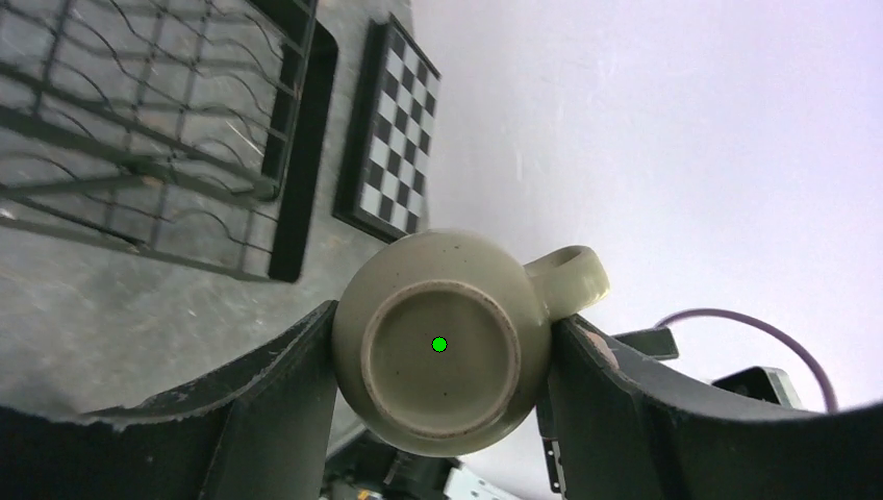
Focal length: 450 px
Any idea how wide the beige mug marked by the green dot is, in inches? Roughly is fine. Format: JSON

{"result_in": 2}

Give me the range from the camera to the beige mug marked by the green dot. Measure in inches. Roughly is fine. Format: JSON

{"result_in": 4}

